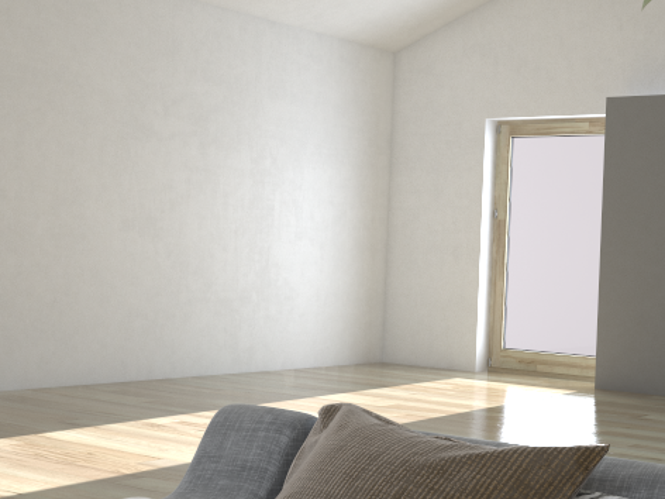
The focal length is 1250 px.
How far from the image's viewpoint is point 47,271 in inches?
327

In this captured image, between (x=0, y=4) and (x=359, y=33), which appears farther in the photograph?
(x=359, y=33)

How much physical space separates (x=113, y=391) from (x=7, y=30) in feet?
7.86

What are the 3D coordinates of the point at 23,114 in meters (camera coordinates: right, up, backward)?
(-1.97, 0.86, -8.11)

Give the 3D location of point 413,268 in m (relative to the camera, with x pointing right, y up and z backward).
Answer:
(0.72, -0.17, -10.99)

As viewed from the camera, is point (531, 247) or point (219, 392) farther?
point (531, 247)

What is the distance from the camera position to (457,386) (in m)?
9.27

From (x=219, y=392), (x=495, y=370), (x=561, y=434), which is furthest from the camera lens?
(x=495, y=370)

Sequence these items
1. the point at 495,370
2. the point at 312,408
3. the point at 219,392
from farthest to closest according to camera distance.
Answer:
the point at 495,370 > the point at 219,392 > the point at 312,408

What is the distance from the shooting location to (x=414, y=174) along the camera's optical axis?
1101 centimetres

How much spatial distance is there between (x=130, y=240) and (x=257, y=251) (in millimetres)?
1309

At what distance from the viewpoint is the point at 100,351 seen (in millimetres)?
8658

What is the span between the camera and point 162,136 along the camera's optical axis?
9.04m

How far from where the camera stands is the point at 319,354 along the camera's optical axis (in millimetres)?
10479

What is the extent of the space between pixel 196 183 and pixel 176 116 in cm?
53

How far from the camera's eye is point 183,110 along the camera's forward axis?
9.19m

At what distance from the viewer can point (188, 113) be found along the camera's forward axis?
9231 mm

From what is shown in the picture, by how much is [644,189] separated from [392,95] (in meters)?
2.77

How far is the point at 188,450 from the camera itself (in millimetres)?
5957

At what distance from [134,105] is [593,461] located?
751 centimetres

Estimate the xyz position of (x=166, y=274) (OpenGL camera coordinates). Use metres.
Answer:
(-1.19, -0.18, -9.12)

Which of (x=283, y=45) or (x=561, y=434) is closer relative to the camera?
(x=561, y=434)

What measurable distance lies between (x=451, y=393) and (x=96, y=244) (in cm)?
266
